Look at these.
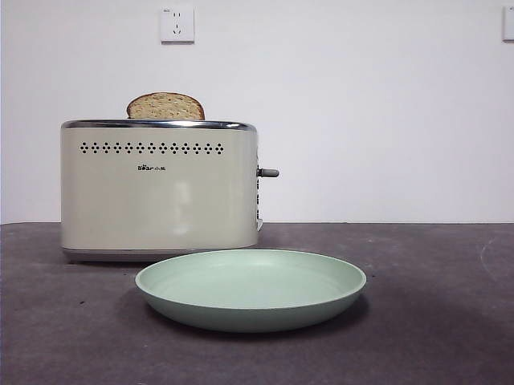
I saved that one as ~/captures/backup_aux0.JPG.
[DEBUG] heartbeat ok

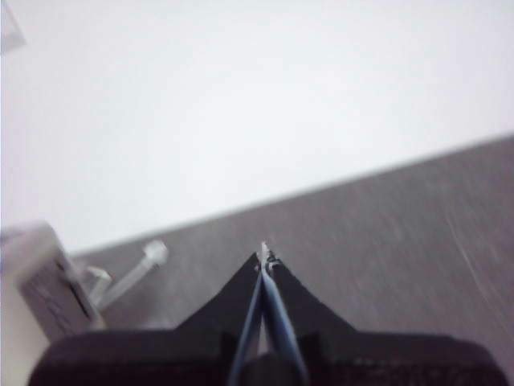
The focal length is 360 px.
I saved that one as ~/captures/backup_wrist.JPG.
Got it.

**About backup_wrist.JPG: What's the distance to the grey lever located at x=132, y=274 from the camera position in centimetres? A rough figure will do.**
66 centimetres.

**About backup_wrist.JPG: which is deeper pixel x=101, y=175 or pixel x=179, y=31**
Pixel x=101, y=175.

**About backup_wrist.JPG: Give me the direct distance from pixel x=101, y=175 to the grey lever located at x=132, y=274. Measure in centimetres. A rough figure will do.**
27 centimetres.

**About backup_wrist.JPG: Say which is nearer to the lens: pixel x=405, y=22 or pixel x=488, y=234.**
Pixel x=488, y=234.

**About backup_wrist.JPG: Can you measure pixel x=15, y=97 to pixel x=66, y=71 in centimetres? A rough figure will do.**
13 centimetres.

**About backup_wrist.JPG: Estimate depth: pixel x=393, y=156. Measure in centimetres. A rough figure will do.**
78 centimetres.

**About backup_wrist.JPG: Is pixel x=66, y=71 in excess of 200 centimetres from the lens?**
Nope.

